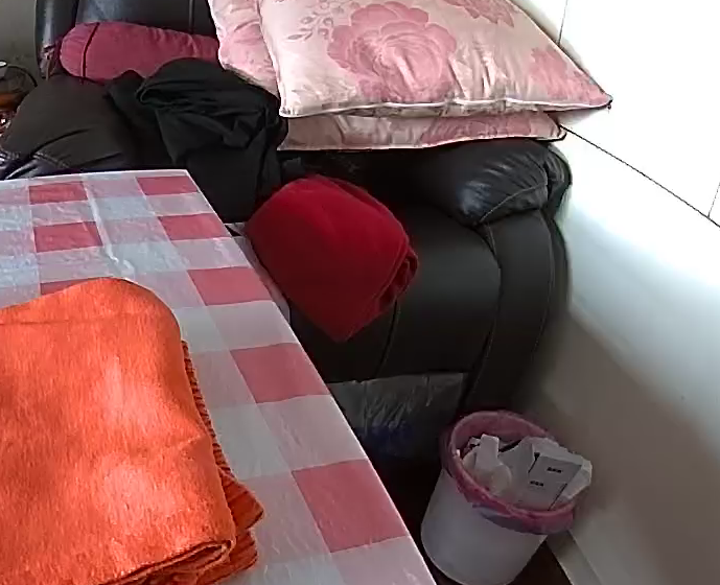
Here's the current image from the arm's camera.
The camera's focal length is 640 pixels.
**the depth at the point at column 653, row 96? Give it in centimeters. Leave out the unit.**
91.3

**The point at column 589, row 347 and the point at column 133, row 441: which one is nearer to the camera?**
point at column 133, row 441

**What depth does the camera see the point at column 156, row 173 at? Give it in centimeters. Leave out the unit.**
68.9

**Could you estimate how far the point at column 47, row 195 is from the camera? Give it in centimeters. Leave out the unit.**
59.6

